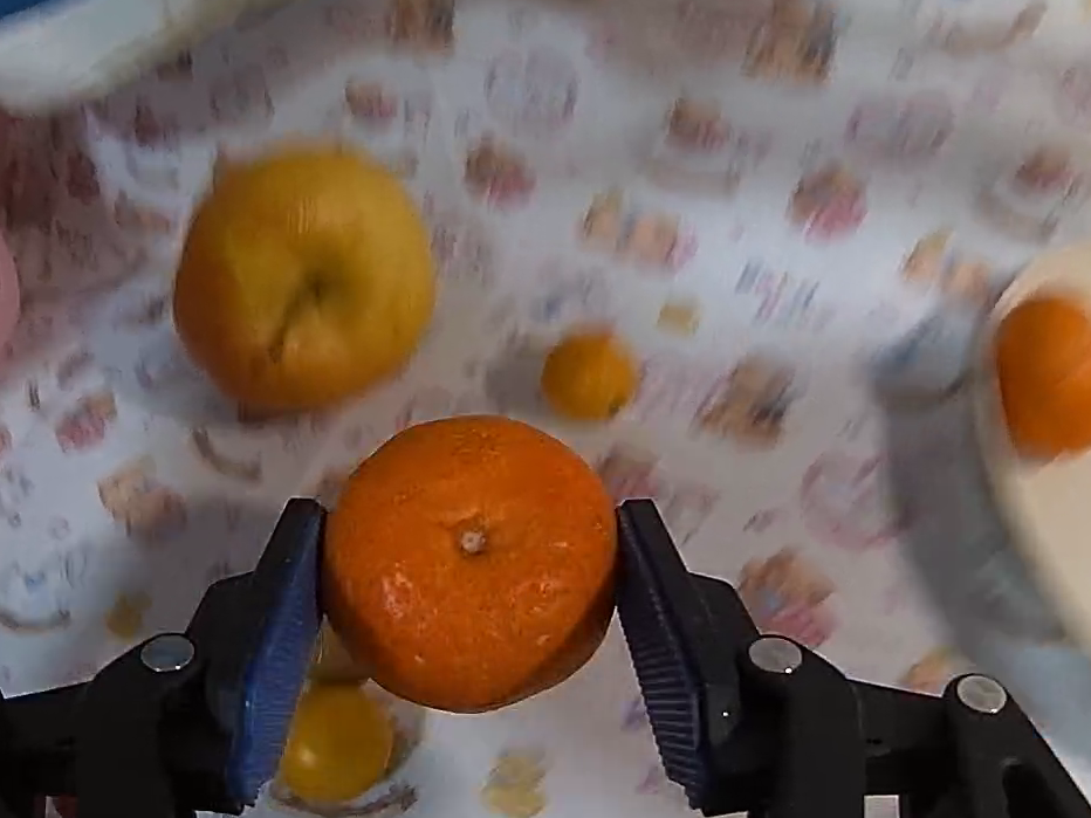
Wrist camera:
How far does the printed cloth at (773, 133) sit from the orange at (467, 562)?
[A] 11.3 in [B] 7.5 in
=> B
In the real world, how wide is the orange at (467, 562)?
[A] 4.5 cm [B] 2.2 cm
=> A
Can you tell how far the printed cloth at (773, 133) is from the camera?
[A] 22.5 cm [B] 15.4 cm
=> A
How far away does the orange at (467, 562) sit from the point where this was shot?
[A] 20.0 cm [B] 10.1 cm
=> B
